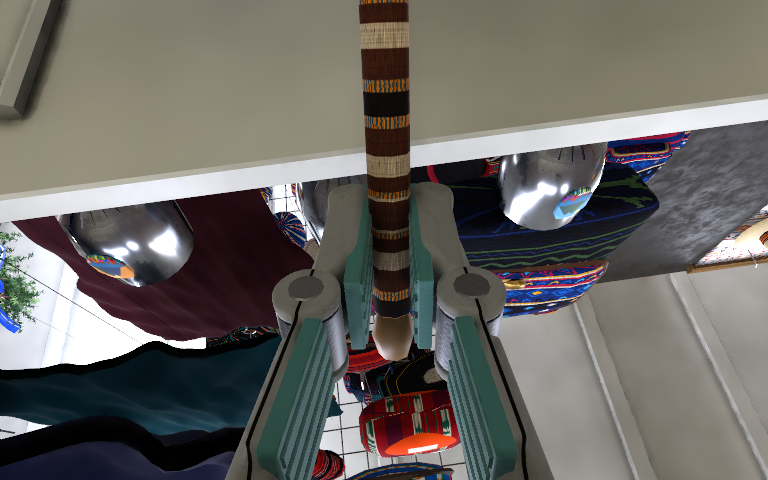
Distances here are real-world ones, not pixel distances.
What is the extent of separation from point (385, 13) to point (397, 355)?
0.314 feet

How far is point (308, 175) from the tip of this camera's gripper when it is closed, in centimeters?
6.4

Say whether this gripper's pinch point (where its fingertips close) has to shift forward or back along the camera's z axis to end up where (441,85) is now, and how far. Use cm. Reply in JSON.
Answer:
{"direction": "forward", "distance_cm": 5.5}

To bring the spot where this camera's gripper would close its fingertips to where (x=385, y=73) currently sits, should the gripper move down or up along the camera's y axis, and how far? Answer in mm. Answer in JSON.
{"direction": "up", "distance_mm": 41}

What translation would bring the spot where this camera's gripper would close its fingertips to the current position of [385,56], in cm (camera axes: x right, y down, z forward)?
(-0.2, -4.5, -2.5)

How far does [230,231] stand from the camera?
945 mm

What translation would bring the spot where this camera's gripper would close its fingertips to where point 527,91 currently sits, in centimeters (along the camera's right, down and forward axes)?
(5.5, -6.1, 5.1)

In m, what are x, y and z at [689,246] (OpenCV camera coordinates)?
(1.217, 0.026, 1.872)

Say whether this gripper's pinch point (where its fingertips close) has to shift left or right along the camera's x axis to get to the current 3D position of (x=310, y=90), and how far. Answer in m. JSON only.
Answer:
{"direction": "left", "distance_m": 0.032}

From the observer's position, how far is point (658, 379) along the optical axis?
2.540 meters

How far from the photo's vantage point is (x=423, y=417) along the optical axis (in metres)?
0.560

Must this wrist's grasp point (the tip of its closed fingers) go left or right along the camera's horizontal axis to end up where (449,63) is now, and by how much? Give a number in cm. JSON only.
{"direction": "right", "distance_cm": 2.5}

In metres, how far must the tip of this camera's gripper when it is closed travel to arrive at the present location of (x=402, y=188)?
0.019

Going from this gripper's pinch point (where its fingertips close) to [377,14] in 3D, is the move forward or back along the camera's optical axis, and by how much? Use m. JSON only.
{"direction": "back", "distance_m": 0.028}

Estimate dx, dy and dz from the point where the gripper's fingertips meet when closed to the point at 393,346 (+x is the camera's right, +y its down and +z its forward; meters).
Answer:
(0.001, 0.031, 0.007)

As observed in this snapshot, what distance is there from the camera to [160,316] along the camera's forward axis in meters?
1.275

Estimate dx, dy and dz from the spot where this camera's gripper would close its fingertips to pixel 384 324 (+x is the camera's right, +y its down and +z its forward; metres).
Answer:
(-0.002, 0.024, 0.006)

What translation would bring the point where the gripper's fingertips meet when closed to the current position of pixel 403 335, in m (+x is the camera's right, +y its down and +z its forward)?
(0.004, 0.028, 0.007)
